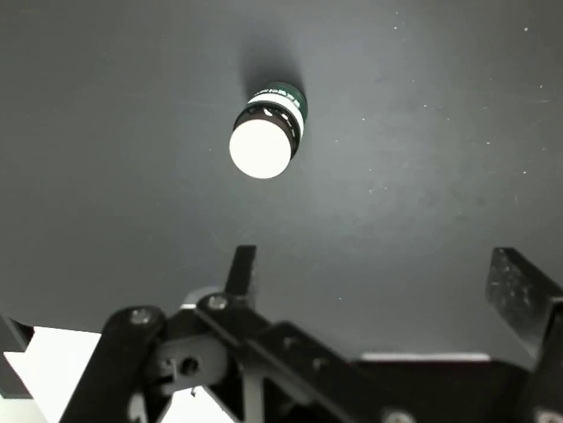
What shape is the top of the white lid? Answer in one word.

Round

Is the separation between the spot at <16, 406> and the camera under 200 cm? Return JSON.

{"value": true}

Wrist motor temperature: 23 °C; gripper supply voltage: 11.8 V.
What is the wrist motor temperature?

The wrist motor temperature is 23 °C.

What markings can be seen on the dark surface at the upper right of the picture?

It has small, pale specks scattered over it.

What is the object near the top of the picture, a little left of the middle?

It is a small bottle with a lid.

